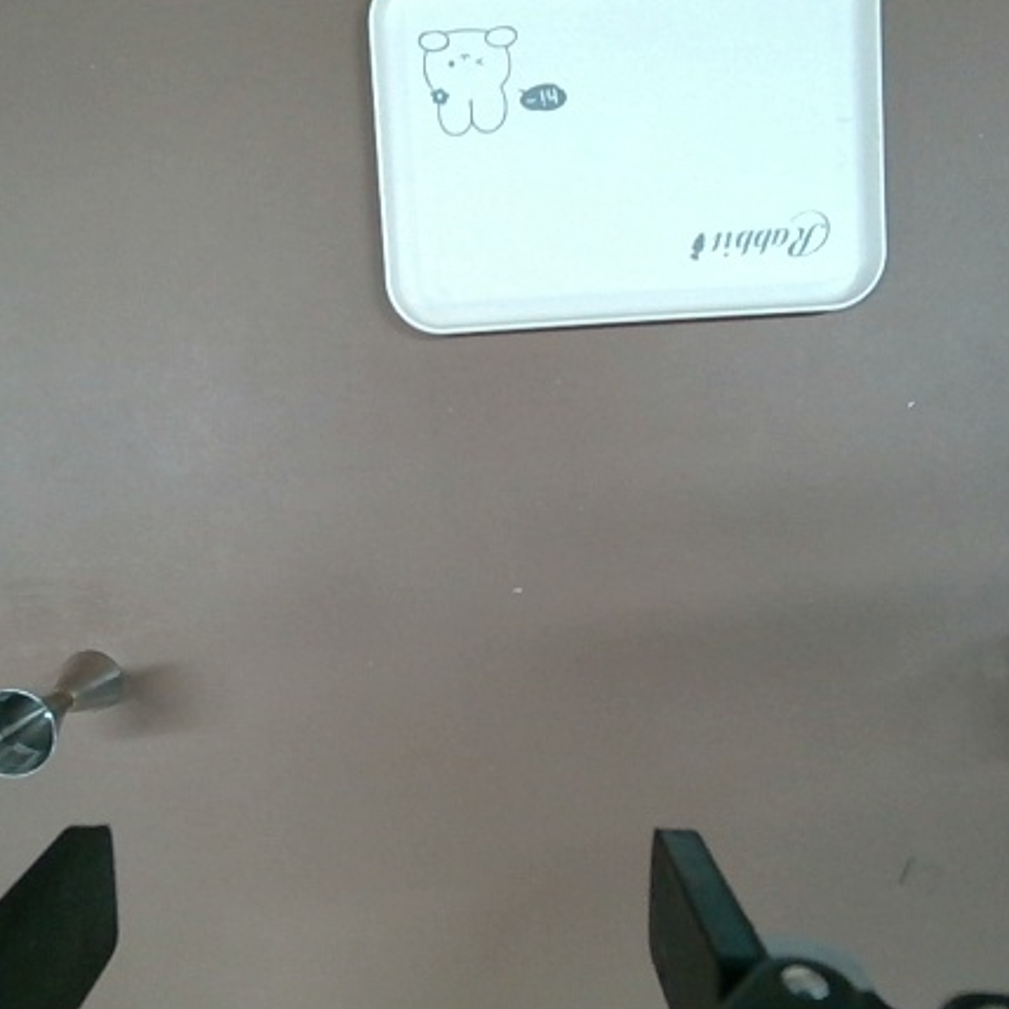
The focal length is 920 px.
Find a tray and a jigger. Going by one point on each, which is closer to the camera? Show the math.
Tray: pixel (617, 142), depth ≈ 55.8 cm
Jigger: pixel (17, 723), depth ≈ 48.9 cm
Compare the depths: 48.9 < 55.8
Closer to the camera: jigger
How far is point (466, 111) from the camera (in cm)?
55.6
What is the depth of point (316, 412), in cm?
57.5
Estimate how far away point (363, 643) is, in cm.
58.8
